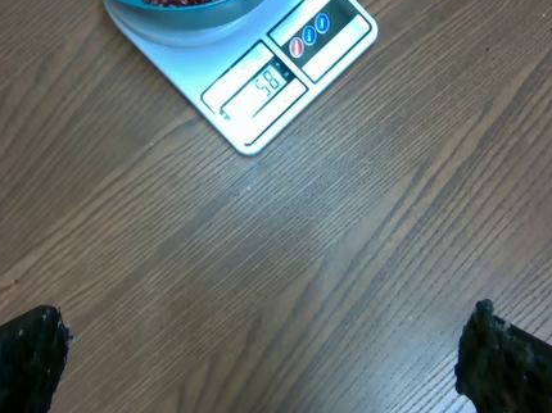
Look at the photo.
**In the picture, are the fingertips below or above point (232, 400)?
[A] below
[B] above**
[B]

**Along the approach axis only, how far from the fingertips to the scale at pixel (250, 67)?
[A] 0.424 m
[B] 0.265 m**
[B]

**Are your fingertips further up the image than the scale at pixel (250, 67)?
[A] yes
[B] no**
[B]

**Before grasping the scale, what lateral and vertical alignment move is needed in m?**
0.014 m left and 0.010 m up.

